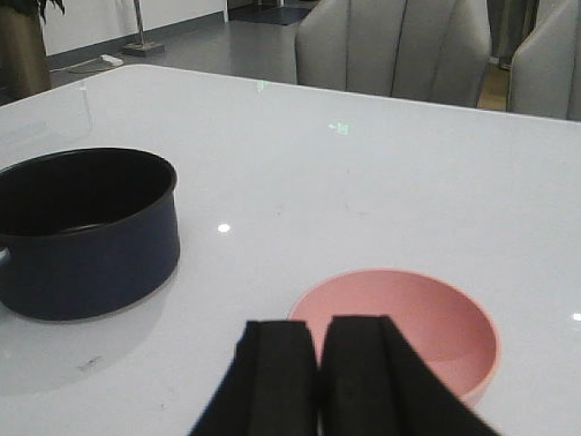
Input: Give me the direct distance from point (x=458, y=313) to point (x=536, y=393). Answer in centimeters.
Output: Around 7.5 cm, point to point.
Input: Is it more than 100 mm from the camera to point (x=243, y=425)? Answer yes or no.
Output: no
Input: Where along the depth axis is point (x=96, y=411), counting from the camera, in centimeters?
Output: 39.1 cm.
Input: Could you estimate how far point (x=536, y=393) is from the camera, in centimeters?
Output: 39.1 cm from the camera.
